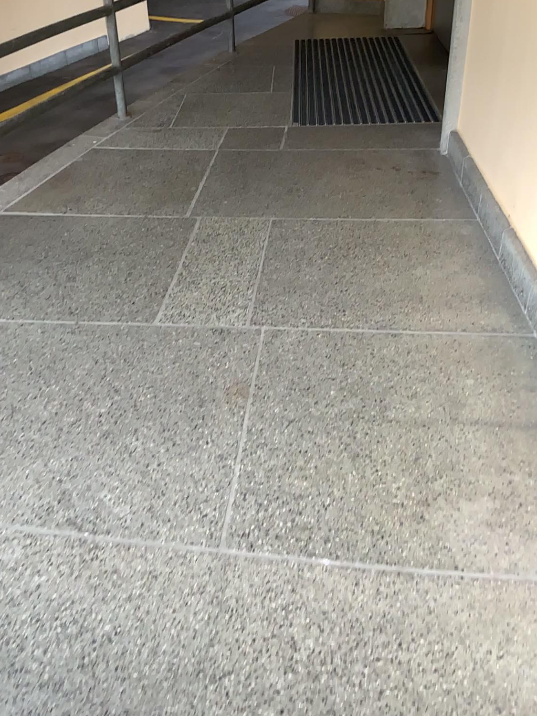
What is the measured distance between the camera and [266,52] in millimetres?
4511

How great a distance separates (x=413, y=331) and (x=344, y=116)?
1827mm

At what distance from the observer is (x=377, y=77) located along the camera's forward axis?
3.98m

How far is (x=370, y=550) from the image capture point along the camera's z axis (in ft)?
4.35

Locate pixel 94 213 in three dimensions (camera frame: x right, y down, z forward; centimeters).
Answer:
(-59, -49, 258)

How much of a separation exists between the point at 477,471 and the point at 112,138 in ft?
7.78

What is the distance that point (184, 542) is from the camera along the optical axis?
1350 millimetres

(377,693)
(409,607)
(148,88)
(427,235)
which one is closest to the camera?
(377,693)

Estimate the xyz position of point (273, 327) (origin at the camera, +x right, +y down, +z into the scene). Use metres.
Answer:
(0.01, -0.08, 1.92)

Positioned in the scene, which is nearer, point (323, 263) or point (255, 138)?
point (323, 263)

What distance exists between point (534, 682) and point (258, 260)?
4.64 ft

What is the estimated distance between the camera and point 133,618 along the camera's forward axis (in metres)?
1.23

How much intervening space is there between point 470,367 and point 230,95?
248 cm

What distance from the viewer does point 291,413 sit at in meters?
1.64

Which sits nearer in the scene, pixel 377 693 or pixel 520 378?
pixel 377 693

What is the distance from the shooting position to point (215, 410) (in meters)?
1.66

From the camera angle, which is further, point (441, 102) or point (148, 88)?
point (148, 88)

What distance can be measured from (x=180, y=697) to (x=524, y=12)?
1836 mm

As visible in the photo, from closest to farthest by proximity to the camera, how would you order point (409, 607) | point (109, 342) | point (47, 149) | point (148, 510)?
point (409, 607) < point (148, 510) < point (109, 342) < point (47, 149)

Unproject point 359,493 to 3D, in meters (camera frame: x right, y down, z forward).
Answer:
(0.17, 0.25, 1.44)

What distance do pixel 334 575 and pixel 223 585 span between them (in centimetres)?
18

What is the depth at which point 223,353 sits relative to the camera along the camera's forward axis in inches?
72.3

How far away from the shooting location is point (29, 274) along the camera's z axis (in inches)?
86.9
